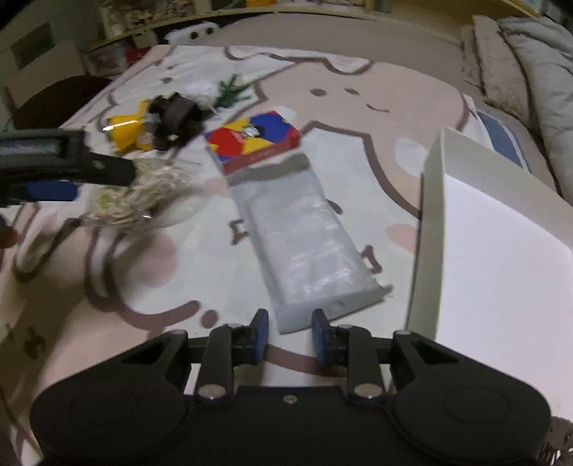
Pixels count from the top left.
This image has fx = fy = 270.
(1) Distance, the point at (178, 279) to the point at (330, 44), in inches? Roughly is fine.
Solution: 24 in
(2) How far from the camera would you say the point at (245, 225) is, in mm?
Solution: 219 mm
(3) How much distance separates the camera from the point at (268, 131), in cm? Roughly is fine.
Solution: 26 cm
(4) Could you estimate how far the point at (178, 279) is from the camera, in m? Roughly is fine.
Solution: 0.19 m
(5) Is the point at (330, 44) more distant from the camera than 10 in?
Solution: yes
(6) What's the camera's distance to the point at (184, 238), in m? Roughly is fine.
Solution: 0.21 m
